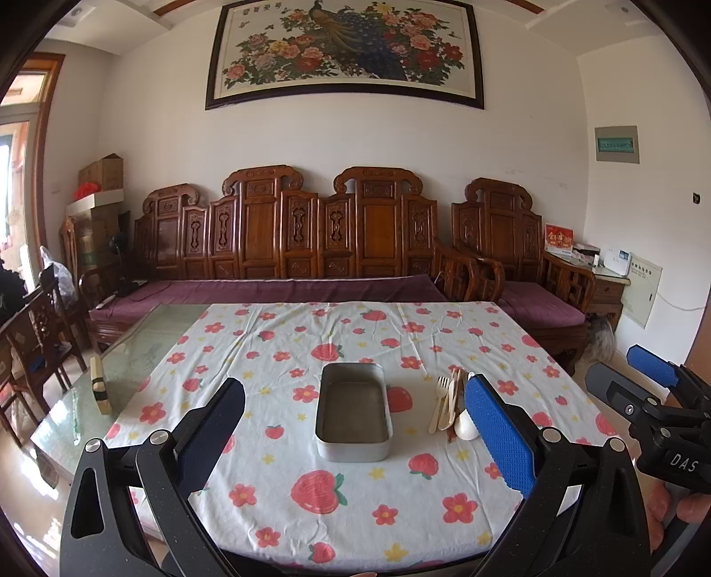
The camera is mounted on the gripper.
**So how far away from us is the metal tin @ <354, 411> in this picture (feet)?**
1.6 ft

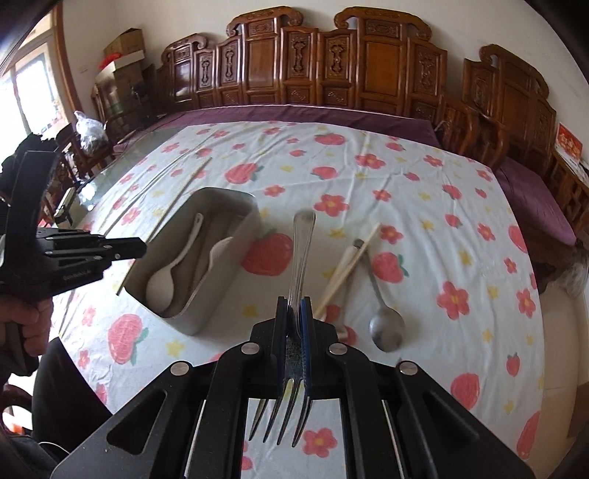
**So how far away from us is the loose chopstick @ <350, 269> in this picture (feet)?**
0.9 ft

